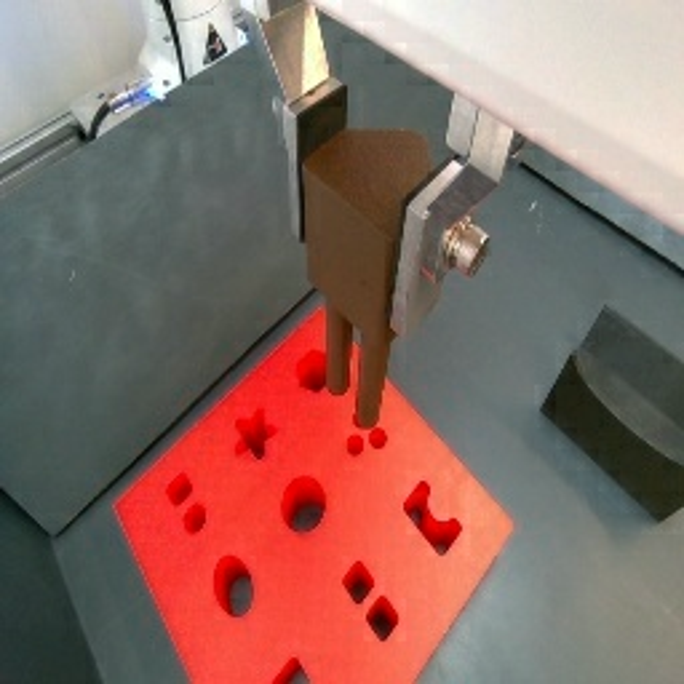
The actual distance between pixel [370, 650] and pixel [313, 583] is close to 52 mm.
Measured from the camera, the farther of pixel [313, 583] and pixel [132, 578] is pixel [132, 578].
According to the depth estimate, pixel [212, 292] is 434 mm from the camera.
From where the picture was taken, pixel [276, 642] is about 295 mm away.
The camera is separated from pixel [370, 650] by 290 mm.
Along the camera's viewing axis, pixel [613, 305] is 469 mm out.
